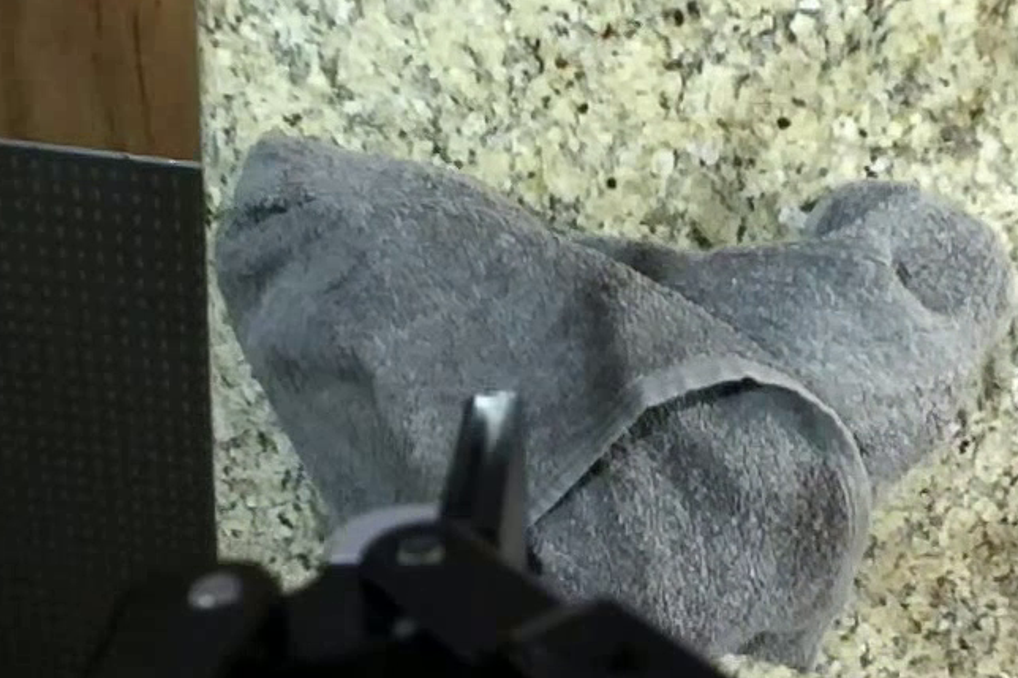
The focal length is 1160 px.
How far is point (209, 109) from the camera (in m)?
0.491
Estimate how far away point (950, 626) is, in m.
0.552
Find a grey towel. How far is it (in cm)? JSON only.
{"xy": [738, 378], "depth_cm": 33.7}
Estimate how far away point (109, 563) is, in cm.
164.2
